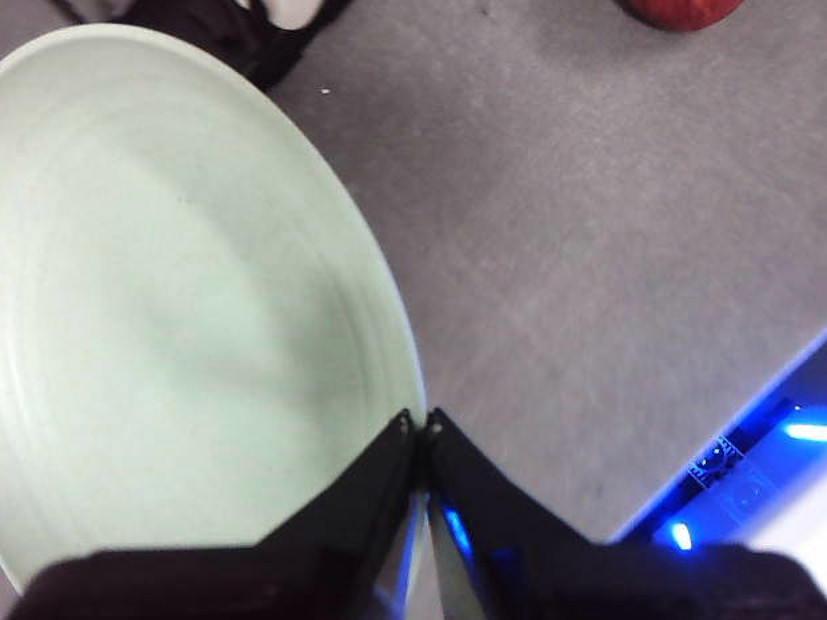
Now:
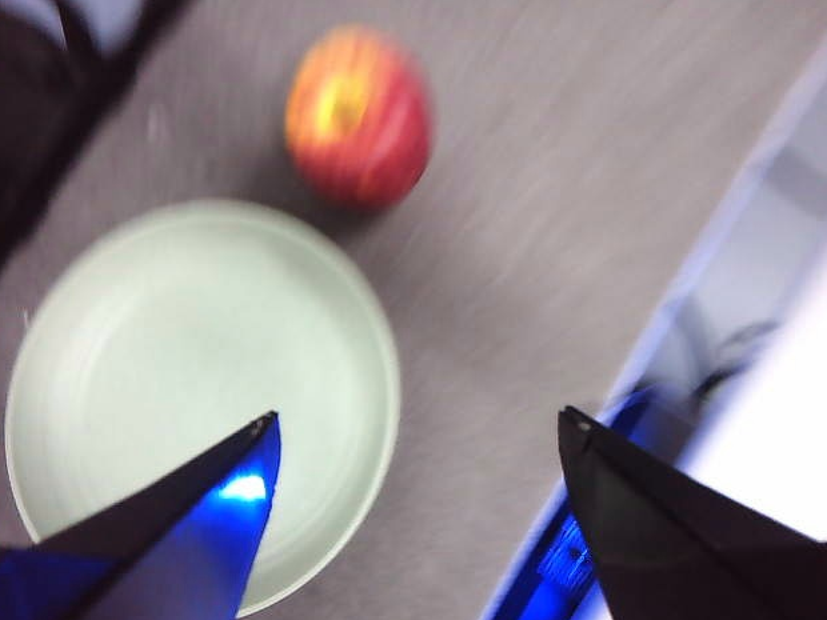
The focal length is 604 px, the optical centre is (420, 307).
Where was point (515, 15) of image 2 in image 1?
out of view
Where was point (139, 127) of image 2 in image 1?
out of view
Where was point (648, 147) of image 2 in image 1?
out of view
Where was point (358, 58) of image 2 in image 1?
out of view
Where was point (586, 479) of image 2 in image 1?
on the gripper
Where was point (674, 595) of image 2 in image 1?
on the gripper
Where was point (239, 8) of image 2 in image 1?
out of view
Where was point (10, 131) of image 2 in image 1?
out of view
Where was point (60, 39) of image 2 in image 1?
out of view
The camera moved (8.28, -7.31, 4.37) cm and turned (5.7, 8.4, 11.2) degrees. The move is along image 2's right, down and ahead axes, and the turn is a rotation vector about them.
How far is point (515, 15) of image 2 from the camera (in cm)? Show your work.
Same point in image 1: out of view, so can't triangulate
Depth ≈ 32.7 cm
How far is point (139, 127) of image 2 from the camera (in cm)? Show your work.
Same point in image 1: out of view, so can't triangulate
Depth ≈ 34.5 cm
